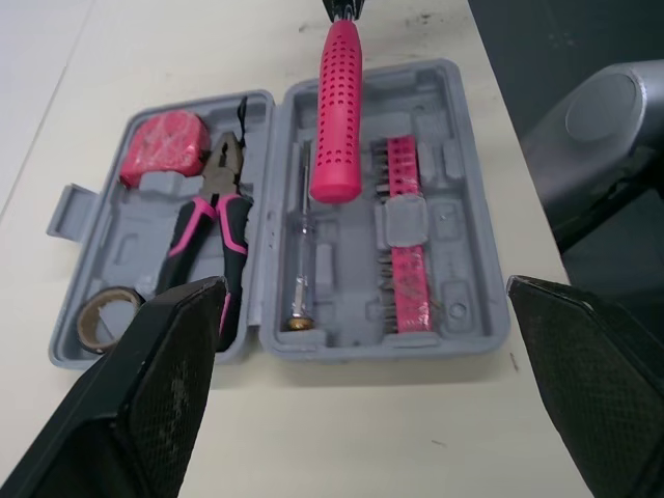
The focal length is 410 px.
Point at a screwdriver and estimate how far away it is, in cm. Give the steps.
Position in the image: (337, 178)
Opposite edges: (318, 101), (360, 101)
Size in the image = 360 - 318 = 42 px
Actual size ≈ 2.0 cm
Depth = focal length * actual size / size in the image = 410 * 2.0 / 42 = 19.5 cm
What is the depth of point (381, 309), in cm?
20.9
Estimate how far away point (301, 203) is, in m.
0.245
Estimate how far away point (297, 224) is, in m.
0.239
